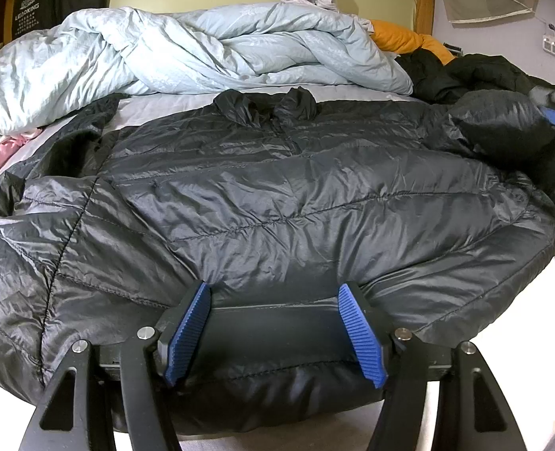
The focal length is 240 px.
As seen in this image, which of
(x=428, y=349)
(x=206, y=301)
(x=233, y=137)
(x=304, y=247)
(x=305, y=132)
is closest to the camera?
(x=428, y=349)

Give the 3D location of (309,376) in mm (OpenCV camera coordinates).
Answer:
(13, 60, 82)

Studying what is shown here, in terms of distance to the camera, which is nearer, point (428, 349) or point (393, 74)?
point (428, 349)

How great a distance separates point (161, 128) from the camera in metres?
0.257

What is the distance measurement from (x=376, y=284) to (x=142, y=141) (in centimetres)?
26.7

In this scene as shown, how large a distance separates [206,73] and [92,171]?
39.5 cm

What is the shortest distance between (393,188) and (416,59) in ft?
3.132

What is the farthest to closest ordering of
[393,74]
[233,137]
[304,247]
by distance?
[393,74], [233,137], [304,247]

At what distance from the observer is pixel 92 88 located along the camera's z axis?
421 mm

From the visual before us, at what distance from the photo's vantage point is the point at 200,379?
7.7 centimetres

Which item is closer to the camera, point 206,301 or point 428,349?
point 428,349

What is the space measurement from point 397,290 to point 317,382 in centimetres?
6.5

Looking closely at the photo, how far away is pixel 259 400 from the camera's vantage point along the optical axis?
0.251 ft

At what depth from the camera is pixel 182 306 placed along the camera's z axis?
0.087 metres

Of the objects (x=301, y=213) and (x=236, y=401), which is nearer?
(x=236, y=401)

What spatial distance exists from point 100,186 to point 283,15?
0.654 m

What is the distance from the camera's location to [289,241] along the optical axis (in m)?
0.131

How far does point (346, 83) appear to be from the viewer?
0.648 meters

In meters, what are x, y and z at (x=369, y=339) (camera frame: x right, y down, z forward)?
(0.032, 0.039, 0.074)

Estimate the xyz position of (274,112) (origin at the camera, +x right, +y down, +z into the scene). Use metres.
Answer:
(-0.004, -0.159, 0.316)

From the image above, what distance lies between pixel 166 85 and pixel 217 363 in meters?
0.618

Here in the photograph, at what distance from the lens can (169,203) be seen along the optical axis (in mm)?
141

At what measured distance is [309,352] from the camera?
0.092 meters
